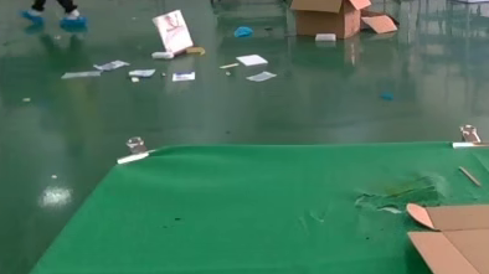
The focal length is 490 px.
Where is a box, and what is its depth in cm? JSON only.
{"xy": [320, 13], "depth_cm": 423.7}
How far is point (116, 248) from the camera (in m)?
0.58
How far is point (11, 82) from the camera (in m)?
3.32
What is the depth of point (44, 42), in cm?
430.2
